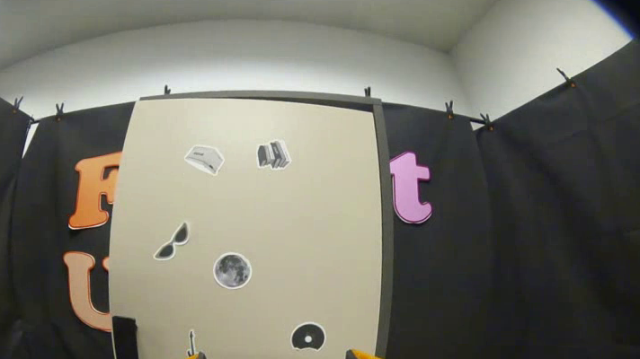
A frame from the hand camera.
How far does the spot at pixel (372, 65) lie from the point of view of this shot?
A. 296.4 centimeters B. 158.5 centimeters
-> B.
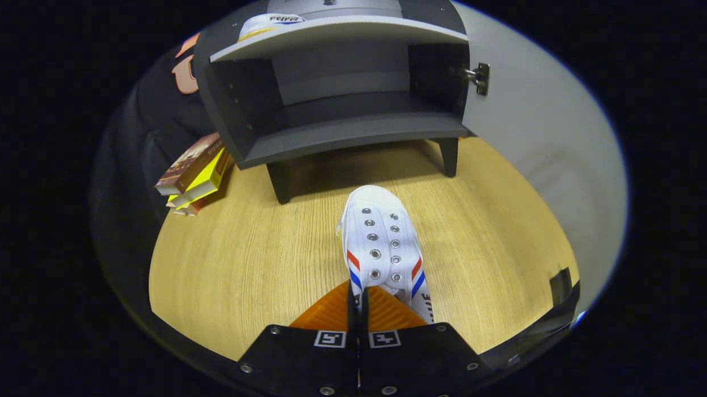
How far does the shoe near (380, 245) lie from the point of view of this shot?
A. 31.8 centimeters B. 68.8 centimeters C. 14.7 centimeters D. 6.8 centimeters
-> C.
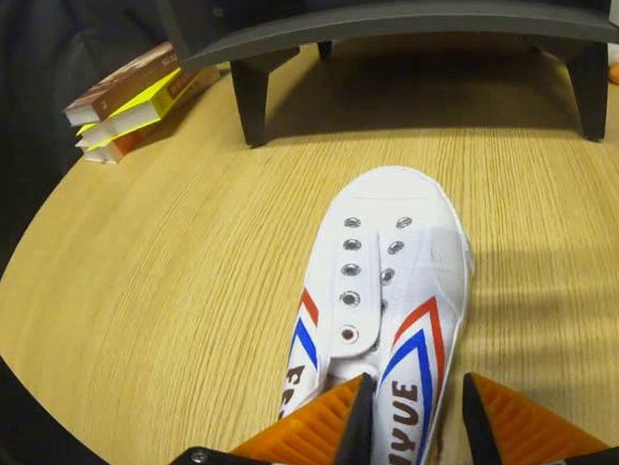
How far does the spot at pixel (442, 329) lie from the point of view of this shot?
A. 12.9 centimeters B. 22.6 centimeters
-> A.
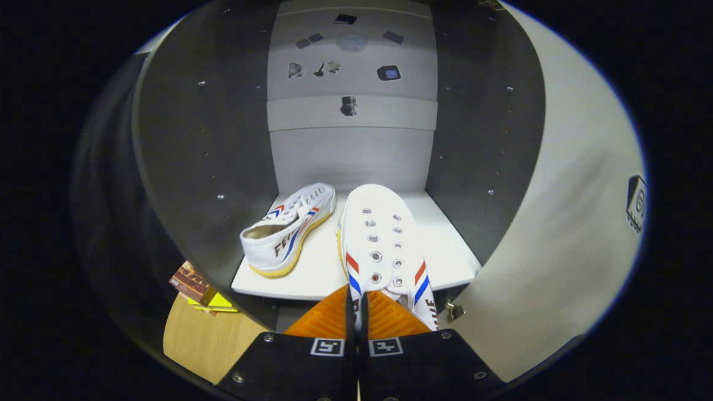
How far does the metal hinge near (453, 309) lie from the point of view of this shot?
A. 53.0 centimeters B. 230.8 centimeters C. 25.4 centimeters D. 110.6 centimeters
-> C.
